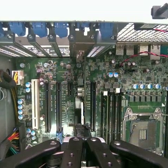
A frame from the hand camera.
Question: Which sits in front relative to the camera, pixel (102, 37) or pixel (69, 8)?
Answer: Pixel (69, 8)

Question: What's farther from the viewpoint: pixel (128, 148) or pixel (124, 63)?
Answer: Pixel (124, 63)

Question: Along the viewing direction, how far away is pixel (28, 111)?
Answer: 24.0 centimeters

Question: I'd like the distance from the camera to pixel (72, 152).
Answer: 8.8 centimeters

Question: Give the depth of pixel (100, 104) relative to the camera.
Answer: 25.3 centimeters

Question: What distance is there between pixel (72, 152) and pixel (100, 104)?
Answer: 16.9 centimeters

